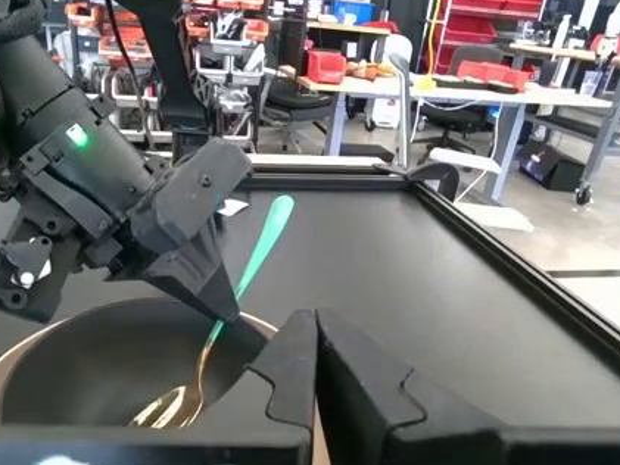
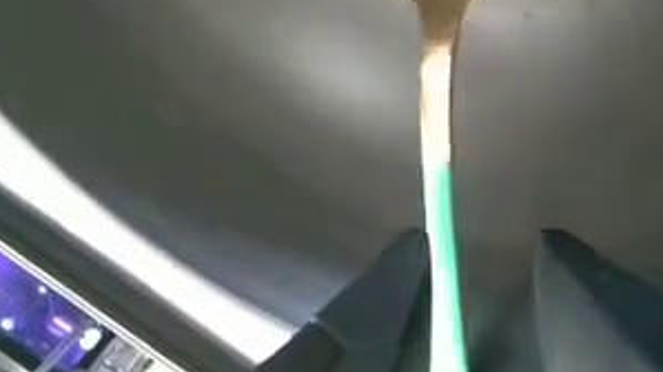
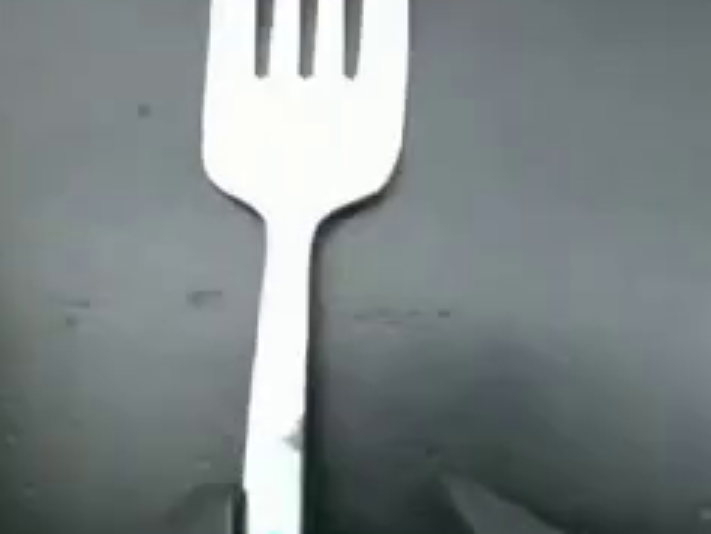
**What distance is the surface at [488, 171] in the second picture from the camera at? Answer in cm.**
12.6

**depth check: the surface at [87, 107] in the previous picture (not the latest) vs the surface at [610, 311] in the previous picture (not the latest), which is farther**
surface at [87, 107] in the previous picture (not the latest)

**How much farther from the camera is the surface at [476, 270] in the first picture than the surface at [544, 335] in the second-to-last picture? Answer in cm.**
48.0

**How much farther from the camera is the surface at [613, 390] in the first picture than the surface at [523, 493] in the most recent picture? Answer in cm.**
29.7

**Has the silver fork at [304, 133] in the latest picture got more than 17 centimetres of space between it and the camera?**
No.

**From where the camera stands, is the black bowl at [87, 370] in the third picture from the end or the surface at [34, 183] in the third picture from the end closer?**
surface at [34, 183] in the third picture from the end

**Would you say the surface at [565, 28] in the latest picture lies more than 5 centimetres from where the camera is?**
Yes.

